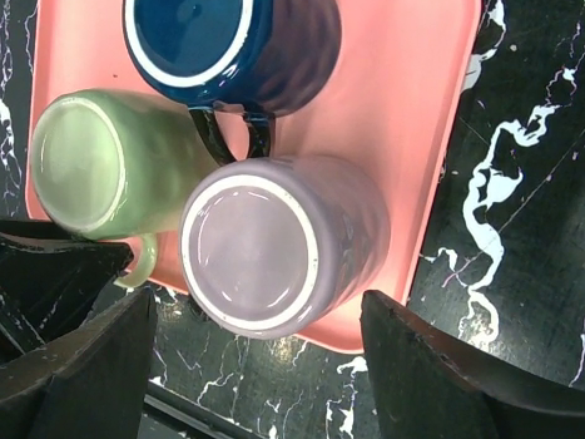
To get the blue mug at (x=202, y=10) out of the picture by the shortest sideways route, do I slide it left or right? left
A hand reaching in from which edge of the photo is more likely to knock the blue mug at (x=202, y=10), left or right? left
